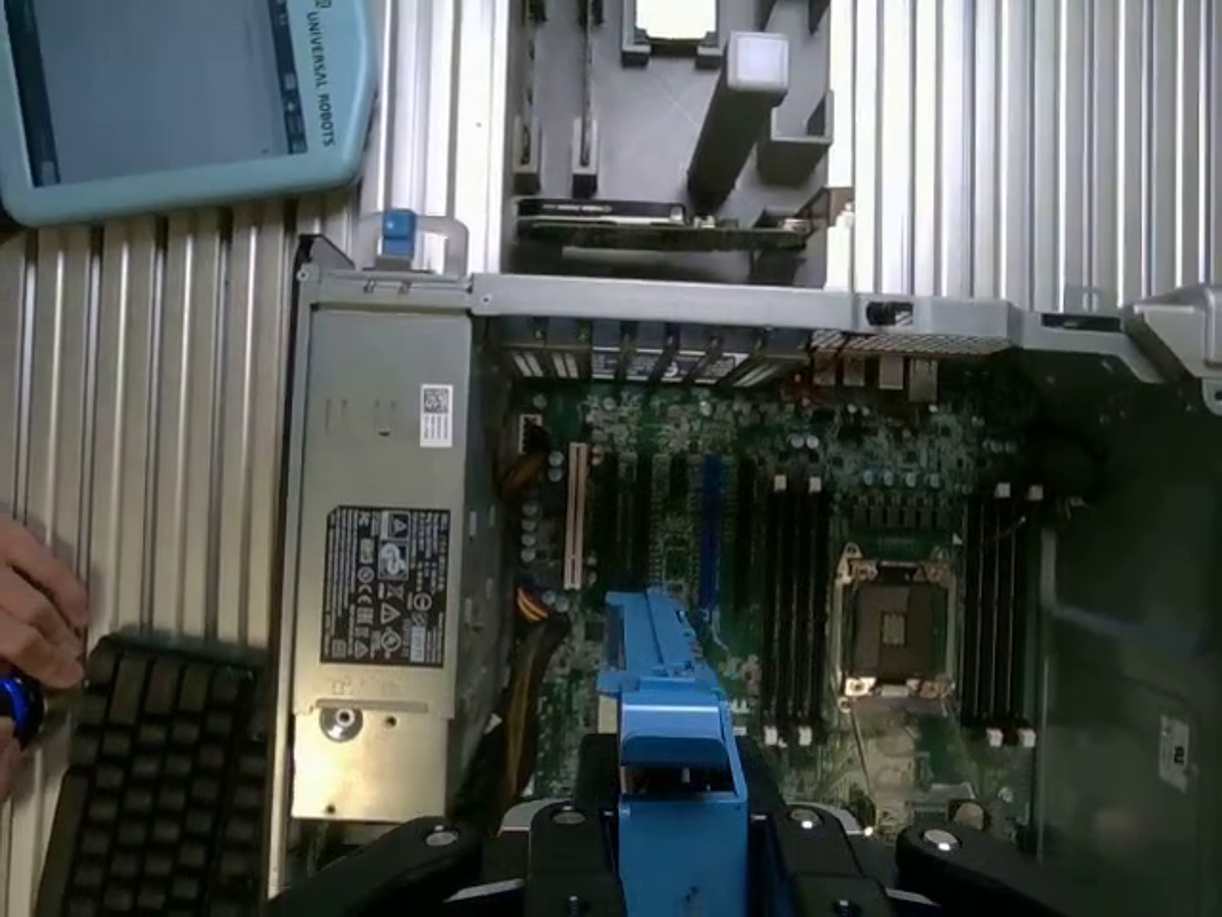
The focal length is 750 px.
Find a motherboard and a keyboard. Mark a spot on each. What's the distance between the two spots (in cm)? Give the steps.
Motherboard: at (837, 520), depth ≈ 46.0 cm
Keyboard: at (159, 812), depth ≈ 43.2 cm
Offset in the image plane ≈ 43.5 cm
Depth offset = 46.0 - 43.2 = 2.8 cm
Total distance = √(offset in the image plane² + depth offset²) = √(43.5² + 2.8²) = 43.6 cm
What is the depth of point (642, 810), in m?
0.103
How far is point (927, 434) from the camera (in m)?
0.463
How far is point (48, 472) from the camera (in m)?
0.470
